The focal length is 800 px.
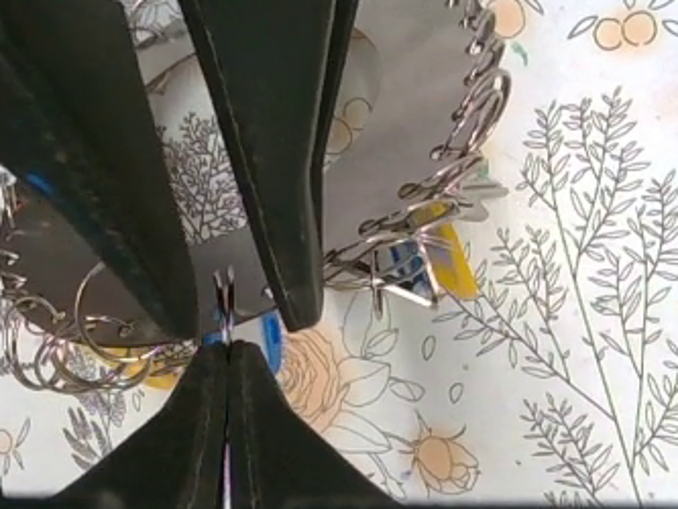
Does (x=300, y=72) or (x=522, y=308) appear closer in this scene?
(x=300, y=72)

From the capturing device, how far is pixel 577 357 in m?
0.24

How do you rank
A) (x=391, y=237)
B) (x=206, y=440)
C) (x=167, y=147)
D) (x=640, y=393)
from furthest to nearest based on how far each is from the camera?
(x=167, y=147) > (x=640, y=393) > (x=391, y=237) > (x=206, y=440)

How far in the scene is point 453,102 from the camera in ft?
0.61

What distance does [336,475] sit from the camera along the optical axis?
8.6 centimetres

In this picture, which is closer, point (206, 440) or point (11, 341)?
point (206, 440)

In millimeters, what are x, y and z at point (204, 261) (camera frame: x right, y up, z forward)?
(-43, -2, 252)

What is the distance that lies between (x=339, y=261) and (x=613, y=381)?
0.371 ft

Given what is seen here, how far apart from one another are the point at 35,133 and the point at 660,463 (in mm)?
202

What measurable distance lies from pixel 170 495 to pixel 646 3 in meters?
0.21

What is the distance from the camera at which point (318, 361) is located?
0.25 m

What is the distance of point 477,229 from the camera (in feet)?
0.80

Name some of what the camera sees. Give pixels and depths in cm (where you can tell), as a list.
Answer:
- blue key (273, 345)
- yellow key (457, 259): 24.3 cm

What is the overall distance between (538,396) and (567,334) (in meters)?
0.02

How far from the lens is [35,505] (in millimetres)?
32

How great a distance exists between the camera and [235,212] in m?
0.26

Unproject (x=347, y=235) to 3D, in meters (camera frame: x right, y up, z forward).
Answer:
(0.001, 0.004, 0.165)

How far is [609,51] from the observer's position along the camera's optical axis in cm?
23.8
